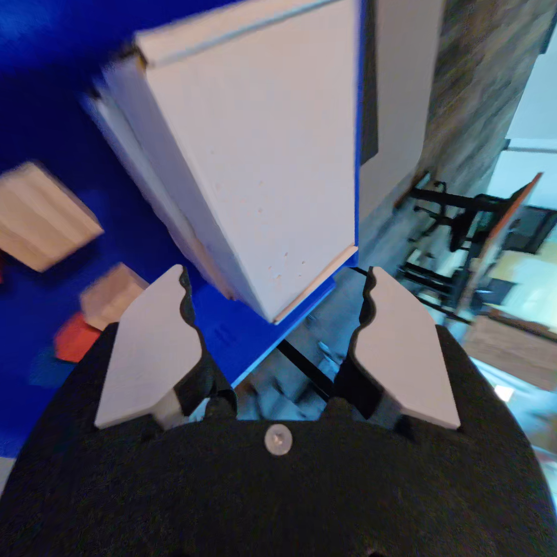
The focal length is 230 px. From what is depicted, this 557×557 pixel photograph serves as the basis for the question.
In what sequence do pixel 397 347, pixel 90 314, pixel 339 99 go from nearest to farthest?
pixel 397 347 → pixel 339 99 → pixel 90 314

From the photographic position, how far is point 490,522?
1.63 inches

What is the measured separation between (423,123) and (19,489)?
55.9 cm

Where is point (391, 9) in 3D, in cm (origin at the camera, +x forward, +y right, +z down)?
(25.5, 12.3, -29.3)

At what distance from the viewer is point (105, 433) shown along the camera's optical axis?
0.054m

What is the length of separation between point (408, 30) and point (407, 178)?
2029 millimetres

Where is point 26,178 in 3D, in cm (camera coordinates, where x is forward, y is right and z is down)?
(11.0, -11.8, -4.7)

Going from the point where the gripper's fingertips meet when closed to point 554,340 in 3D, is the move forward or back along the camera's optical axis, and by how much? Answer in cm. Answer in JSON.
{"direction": "forward", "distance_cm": 72.1}

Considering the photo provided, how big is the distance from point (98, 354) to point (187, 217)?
0.091 metres

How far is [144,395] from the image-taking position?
0.062 metres

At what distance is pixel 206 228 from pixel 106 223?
0.313 ft

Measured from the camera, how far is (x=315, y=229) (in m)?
0.161

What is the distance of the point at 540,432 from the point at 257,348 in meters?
7.570

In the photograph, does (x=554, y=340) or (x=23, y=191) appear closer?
(x=23, y=191)

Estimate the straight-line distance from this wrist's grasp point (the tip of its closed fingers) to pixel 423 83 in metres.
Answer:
0.418

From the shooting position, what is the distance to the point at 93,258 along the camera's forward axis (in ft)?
0.571

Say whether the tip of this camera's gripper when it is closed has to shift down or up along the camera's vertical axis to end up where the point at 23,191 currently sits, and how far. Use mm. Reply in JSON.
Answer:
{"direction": "up", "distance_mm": 33}

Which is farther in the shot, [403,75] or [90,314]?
[403,75]

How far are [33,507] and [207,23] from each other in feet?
0.436

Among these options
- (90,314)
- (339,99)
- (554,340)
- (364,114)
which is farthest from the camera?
(554,340)

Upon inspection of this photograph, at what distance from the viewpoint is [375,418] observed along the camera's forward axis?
0.221 feet

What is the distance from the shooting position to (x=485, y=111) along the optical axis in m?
2.510

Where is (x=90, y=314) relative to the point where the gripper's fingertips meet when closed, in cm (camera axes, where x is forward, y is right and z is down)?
(1.3, -12.7, 3.2)

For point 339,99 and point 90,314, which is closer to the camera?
point 339,99

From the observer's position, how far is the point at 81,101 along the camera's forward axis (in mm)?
135

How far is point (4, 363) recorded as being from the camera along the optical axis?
166mm

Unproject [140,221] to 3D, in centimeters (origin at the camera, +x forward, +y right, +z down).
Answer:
(18.4, -10.8, -4.5)
